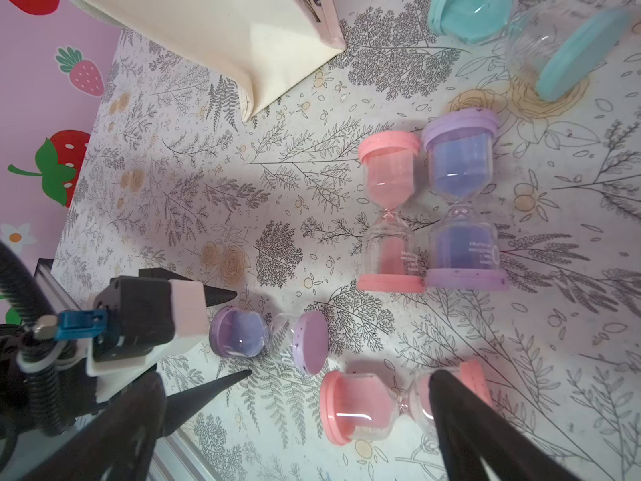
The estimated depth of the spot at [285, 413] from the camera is 23.9 cm.
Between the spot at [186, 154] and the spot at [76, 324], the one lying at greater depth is the spot at [186, 154].
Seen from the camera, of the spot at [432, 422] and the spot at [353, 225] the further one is the spot at [353, 225].
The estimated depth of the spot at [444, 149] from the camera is 17.7 cm.
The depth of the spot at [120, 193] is 43.1 cm.
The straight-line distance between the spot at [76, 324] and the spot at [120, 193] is 38.7 cm.
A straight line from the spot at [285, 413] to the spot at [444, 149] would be 23.3 cm long.
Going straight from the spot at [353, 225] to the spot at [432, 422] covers 13.6 cm.
